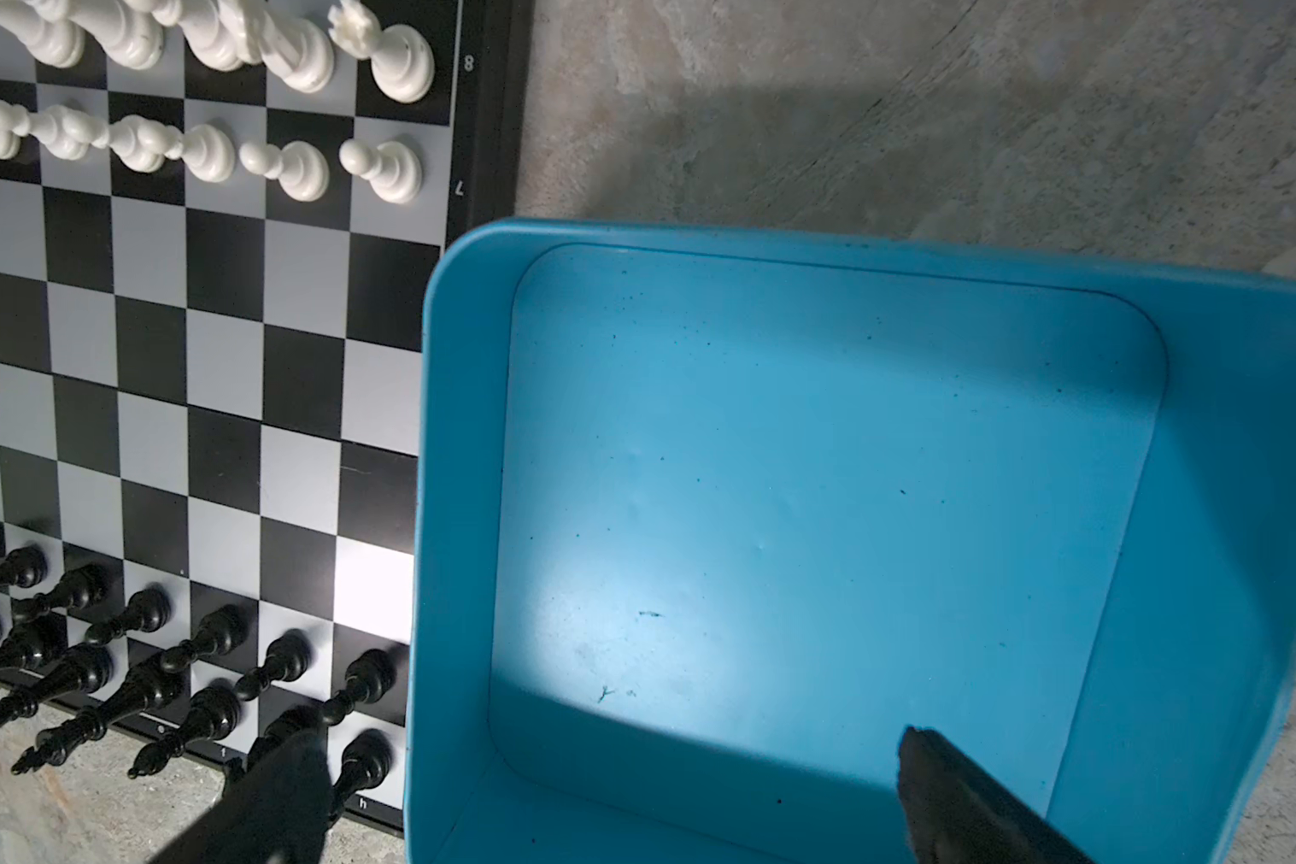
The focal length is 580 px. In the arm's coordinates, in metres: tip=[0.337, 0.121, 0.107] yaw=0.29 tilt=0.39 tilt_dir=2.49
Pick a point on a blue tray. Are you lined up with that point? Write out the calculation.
Blue tray: pixel (829, 490)
Where the gripper would land: (674, 550)
Offset right in the picture ≈ 0.046 m
Offset up in the picture ≈ 0.022 m
Picture right, in the arm's axes = (cos(yaw), sin(yaw)) = (cos(0.29), sin(0.29)) = (0.958, 0.286)
Picture up, in the arm's axes = (-sin(yaw), cos(yaw)) = (-0.286, 0.958)
Move = offset right × picture right + offset up × picture up = 0.046 × (0.958, 0.286) + 0.022 × (-0.286, 0.958) = (0.038, 0.034) m
New position = tip + move = (0.337, 0.121) + (0.038, 0.034) = (0.375, 0.155) m
Length of the move = √(0.038² + 0.034²) = 0.051 m
Lined up (within 0.02 m)? 0.051 ≥ 0.02, so no
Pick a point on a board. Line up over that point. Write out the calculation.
Board: pixel (145, 348)
Where the gripper would land: (674, 550)
Offset right in the picture ≈ -0.190 m
Offset up in the picture ≈ 0.062 m
Picture right, in the arm's axes = (cos(yaw), sin(yaw)) = (cos(0.29), sin(0.29)) = (0.958, 0.286)
Picture up, in the arm's axes = (-sin(yaw), cos(yaw)) = (-0.286, 0.958)
Move = offset right × picture right + offset up × picture up = -0.190 × (0.958, 0.286) + 0.062 × (-0.286, 0.958) = (-0.200, 0.005) m
New position = tip + move = (0.337, 0.121) + (-0.200, 0.005) = (0.137, 0.126) m
Length of the move = √((-0.200)² + 0.005²) = 0.200 m
Already lined up (within 0.02 m)? 0.200 ≥ 0.02, so no
